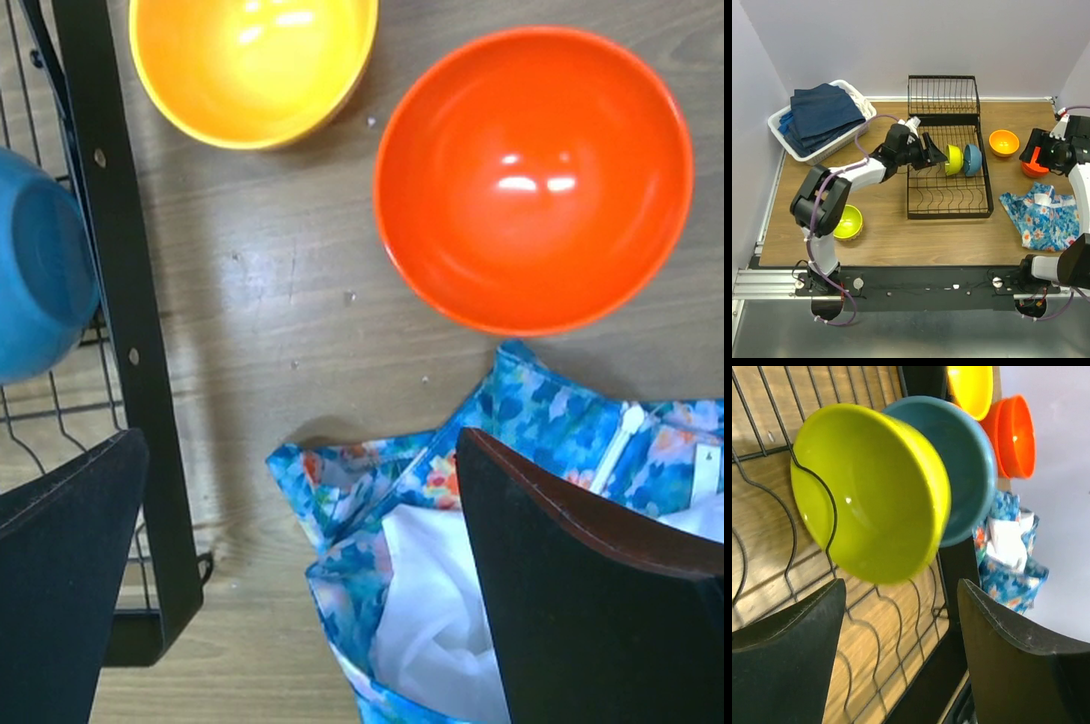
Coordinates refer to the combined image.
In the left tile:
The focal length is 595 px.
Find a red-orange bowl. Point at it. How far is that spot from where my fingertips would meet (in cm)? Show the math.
Where the fingertips would meet: at (298, 443), depth ≈ 14.9 cm
Red-orange bowl: at (532, 174), depth ≈ 23.8 cm
Ahead = object depth − fingertip depth = 23.8 − 14.9 = 8.9 cm
Right of the fingertips ≈ 9.1 cm
Down from the fingertips ≈ -9.7 cm
Total distance = √(ahead² + right² + down²) = √(8.9² + 9.1² + (-9.7)²) = 16.0 cm
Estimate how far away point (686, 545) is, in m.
0.075
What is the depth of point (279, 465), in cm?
32.2
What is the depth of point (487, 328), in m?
0.222
